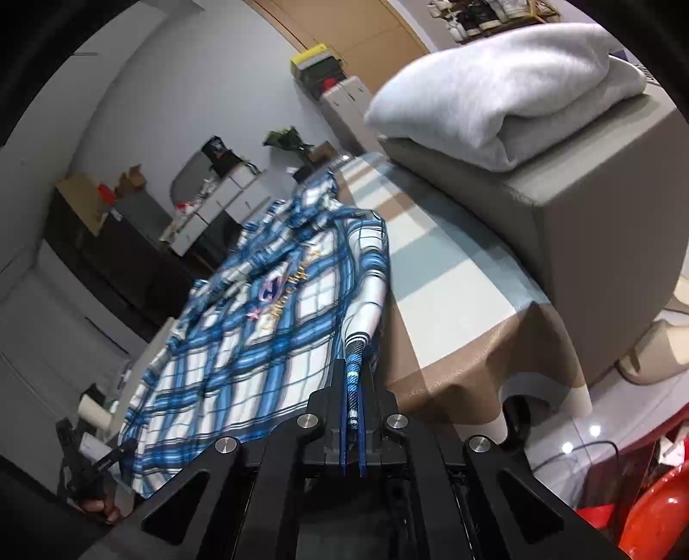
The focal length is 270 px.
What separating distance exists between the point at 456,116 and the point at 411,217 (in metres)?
0.148

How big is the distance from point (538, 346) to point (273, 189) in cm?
198.0

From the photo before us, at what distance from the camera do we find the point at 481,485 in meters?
0.050

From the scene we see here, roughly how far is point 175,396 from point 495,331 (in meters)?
0.434

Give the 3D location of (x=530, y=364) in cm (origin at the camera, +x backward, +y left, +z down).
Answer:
(-14.3, -11.7, 4.4)

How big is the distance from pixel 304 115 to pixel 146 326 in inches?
99.87

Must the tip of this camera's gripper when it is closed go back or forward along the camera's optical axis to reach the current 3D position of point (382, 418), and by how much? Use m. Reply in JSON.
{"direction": "back", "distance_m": 0.045}

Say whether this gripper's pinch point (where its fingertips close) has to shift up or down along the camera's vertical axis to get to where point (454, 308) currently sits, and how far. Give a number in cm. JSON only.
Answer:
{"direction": "up", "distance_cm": 2.9}

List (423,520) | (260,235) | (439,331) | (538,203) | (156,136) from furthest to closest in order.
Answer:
(156,136) > (260,235) > (439,331) > (538,203) > (423,520)

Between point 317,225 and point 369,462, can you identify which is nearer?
point 369,462

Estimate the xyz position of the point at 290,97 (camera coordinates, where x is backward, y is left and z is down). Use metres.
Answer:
(-1.618, 0.482, -1.573)

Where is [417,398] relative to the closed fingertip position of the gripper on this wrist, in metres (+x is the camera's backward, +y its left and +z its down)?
(-0.012, -0.036, 0.021)

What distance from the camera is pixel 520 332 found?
13.5 cm

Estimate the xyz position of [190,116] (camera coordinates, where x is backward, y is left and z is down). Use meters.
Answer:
(-1.521, 1.350, -1.510)

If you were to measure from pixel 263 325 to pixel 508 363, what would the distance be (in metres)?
0.270

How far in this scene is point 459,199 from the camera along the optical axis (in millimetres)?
234

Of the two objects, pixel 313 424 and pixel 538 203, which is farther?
pixel 538 203

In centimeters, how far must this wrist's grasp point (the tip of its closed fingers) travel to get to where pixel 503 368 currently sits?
9.2

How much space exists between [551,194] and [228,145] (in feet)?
7.651

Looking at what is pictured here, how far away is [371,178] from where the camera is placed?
45.0 centimetres

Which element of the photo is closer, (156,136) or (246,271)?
(246,271)

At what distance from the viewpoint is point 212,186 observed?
1.638 metres

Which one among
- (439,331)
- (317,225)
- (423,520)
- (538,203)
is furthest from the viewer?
(317,225)

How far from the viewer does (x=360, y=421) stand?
0.084 metres

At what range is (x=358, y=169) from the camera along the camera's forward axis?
1.840 feet

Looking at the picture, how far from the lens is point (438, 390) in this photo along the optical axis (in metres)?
0.137

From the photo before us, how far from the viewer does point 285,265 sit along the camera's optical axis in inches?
15.63
